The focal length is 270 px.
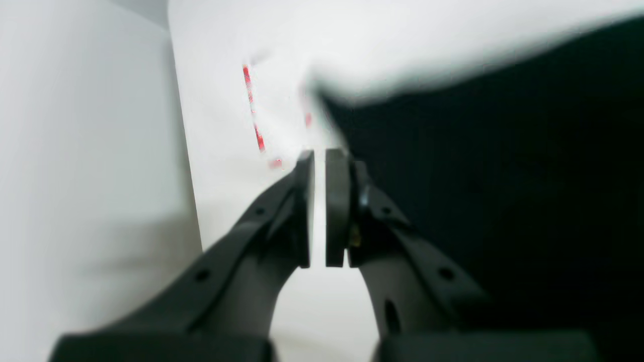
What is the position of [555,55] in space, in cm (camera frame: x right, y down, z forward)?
(17.2, -9.7, 20.3)

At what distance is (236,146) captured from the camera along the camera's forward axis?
381mm

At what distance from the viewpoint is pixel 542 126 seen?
20.6 cm

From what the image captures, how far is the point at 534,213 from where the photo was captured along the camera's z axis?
20.7 centimetres

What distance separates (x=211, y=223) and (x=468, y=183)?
1.134 ft

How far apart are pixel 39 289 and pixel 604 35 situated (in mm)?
586

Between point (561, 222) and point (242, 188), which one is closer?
point (561, 222)

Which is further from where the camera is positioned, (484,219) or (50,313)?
(50,313)

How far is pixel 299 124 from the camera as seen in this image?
0.332 m

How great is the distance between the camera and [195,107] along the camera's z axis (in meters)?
0.437

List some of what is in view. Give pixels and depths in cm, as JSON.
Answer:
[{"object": "white table", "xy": [282, 70], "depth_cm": 35.0}, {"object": "T-shirt", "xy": [503, 176], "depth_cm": 21.8}]

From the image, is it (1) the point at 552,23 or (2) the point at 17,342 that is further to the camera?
(2) the point at 17,342

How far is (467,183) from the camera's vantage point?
9.14 inches

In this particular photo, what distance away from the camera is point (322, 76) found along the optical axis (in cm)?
31.9

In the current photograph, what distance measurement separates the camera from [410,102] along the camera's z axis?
0.857 ft

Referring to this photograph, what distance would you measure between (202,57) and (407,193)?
394 mm

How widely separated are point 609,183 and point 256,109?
0.359m

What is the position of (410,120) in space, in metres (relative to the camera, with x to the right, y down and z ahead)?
(0.079, -0.061, 0.260)
